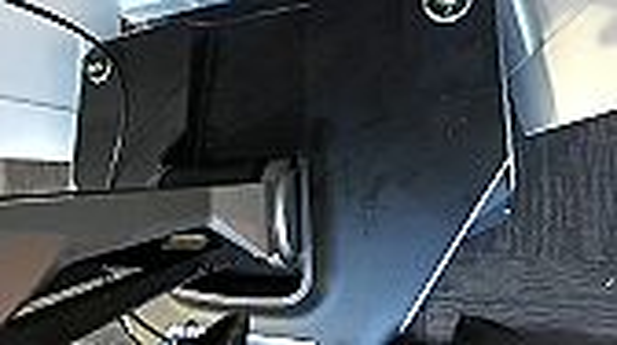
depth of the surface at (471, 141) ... 36.0 cm
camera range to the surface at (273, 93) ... 47.6 cm
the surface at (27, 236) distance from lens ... 13.2 cm
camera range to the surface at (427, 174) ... 37.0 cm
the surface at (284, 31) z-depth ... 49.5 cm
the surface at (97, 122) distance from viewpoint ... 53.5 cm
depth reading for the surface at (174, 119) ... 48.9 cm
